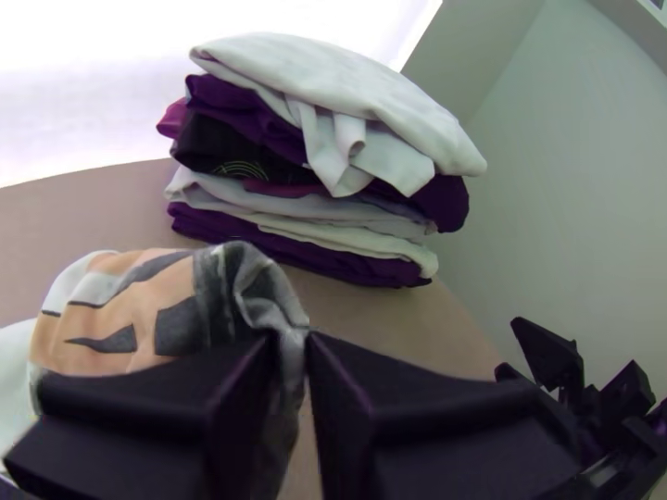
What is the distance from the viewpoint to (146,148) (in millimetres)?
408

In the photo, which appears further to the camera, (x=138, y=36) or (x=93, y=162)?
(x=93, y=162)

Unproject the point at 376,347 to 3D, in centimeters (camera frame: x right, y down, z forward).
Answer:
(5.1, 11.1, 35.2)

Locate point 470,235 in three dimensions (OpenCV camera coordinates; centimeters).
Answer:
(72.6, -7.7, 158.2)

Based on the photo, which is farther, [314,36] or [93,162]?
[314,36]

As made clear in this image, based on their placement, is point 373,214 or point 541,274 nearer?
point 373,214

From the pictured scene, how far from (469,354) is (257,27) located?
1.994ft

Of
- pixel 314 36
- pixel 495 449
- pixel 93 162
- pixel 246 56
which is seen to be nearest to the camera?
pixel 495 449

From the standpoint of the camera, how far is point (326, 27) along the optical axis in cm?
50.9

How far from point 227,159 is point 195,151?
33mm

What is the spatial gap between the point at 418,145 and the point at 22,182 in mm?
445

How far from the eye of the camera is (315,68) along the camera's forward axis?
247 mm

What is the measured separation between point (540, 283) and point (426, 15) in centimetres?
126.1

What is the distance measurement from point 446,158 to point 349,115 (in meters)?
0.106

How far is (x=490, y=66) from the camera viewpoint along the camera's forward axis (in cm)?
120.3

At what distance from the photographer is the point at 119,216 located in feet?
0.957

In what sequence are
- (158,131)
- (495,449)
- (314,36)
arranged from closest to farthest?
(495,449) < (158,131) < (314,36)

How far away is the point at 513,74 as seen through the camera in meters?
1.259

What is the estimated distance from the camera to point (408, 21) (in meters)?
0.631

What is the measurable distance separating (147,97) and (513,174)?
1532 millimetres

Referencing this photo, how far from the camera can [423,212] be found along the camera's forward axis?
35.2 centimetres

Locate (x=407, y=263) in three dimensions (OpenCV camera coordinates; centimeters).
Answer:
(8.9, 1.6, 37.7)

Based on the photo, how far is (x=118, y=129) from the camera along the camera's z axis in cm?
36.2
